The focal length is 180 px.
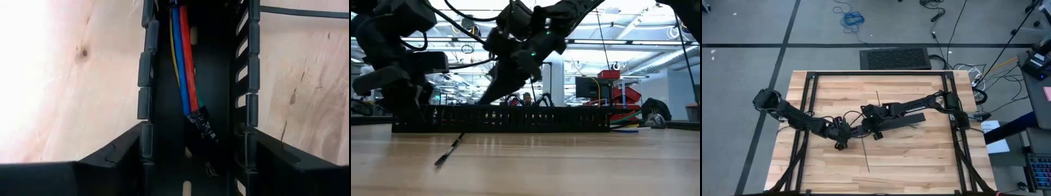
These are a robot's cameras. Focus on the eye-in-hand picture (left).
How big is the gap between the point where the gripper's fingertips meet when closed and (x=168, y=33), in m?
0.06

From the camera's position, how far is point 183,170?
4.12 inches

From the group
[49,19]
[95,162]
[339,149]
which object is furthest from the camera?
[49,19]

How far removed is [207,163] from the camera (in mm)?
104

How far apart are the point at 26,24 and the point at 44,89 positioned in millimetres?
50

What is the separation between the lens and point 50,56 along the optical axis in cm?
11.8

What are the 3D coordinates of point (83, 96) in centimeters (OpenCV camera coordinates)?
(-5.9, -0.2, 11.3)

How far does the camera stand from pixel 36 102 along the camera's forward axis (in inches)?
4.52

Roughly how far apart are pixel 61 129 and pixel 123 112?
0.04 meters

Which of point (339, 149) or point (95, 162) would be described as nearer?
point (95, 162)

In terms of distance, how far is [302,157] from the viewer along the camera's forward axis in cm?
6.3

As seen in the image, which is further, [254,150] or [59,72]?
[59,72]

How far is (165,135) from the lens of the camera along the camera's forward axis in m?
0.11

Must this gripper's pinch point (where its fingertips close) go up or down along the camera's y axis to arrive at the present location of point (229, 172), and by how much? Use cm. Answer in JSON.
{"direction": "down", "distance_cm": 2.3}

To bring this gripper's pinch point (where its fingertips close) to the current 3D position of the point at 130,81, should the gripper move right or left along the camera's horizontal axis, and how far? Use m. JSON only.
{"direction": "left", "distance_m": 0.039}

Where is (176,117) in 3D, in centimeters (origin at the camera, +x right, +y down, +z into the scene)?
(0.0, 1.1, 10.7)

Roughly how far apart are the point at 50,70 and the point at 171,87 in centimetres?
8.3

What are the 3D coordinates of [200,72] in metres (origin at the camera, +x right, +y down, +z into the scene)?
(0.016, -0.017, 0.110)

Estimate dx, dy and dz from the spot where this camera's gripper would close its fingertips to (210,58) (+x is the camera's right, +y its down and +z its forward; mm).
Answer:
(11, -45, 1)

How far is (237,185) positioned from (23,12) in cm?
18.0

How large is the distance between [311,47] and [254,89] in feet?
0.20

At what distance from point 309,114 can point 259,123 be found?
0.096 ft

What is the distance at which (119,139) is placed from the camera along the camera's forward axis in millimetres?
79

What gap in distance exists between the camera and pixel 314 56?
4.21 inches

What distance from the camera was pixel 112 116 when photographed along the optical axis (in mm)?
111

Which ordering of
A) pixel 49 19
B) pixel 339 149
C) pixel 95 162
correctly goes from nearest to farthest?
pixel 95 162 < pixel 339 149 < pixel 49 19

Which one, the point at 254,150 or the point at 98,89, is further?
the point at 98,89
